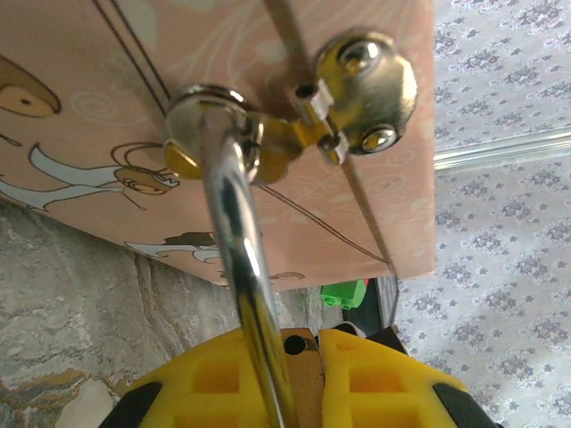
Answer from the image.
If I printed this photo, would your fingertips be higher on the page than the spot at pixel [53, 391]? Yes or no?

Yes.

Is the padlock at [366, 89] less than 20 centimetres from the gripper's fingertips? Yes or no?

Yes

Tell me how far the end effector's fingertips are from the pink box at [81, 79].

3.0 inches.

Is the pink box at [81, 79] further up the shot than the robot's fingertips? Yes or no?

Yes.

